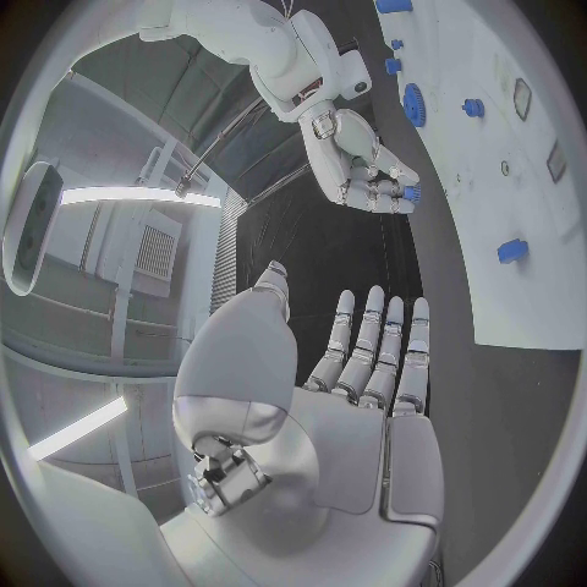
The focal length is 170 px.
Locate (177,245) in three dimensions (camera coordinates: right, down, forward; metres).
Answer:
(-1.648, -0.551, 1.950)

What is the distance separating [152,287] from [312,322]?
2.080 metres

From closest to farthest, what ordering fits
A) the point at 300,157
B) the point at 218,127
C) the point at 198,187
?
the point at 218,127, the point at 300,157, the point at 198,187

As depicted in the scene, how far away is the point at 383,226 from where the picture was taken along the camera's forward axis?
672 millimetres

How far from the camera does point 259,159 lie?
3.593ft

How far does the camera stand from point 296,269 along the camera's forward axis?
97.8 centimetres

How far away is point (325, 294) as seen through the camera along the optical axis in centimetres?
84.4

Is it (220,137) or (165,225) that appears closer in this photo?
(220,137)

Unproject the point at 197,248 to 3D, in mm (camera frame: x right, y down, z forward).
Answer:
(-1364, -506, 2040)

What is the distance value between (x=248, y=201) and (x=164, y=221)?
1.398m

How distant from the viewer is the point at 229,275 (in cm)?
150.3

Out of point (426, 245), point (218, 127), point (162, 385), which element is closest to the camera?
point (426, 245)

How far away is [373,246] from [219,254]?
61.28 inches

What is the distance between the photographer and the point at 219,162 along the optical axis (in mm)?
1082

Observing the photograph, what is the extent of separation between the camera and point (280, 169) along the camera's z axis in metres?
1.162

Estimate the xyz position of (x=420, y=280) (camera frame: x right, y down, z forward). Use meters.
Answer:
(0.495, -0.045, 0.560)

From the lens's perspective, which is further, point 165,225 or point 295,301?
point 165,225

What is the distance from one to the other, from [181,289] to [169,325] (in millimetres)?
441

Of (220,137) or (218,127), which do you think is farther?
(218,127)

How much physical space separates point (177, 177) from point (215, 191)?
64.0 cm

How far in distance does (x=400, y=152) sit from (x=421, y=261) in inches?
9.24

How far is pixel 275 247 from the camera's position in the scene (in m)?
1.107

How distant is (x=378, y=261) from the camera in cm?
68.1
